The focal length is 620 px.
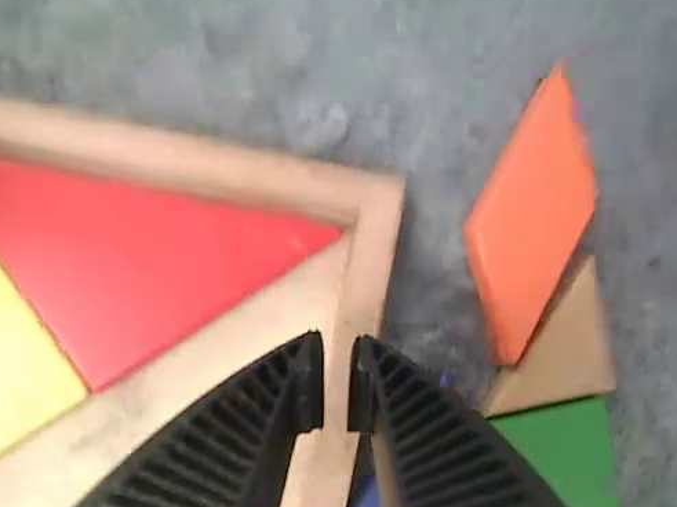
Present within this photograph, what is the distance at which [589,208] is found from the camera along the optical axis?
6.14 inches

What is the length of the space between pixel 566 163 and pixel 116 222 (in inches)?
4.34

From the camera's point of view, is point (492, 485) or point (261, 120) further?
point (261, 120)

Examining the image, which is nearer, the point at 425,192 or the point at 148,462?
the point at 148,462

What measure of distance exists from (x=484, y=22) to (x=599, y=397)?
3.99 inches

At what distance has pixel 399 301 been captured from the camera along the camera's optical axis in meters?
0.162

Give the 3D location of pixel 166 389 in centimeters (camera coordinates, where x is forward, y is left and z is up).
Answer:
(15.6, 4.2, -3.4)

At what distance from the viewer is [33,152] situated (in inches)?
5.82

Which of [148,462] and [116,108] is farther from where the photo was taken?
[116,108]

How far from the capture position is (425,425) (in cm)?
10.3

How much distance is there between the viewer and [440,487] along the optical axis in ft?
0.287

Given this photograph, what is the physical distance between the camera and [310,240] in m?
0.151

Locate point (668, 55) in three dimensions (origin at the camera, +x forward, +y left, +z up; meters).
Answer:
(0.168, -0.089, 0.053)

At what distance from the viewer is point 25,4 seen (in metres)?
0.157

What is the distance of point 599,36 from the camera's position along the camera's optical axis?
0.167 meters

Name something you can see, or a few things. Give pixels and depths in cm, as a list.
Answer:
- tan triangle [559,358]: 15.7 cm

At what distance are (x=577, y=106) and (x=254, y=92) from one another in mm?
85

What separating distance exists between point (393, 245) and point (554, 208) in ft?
0.135
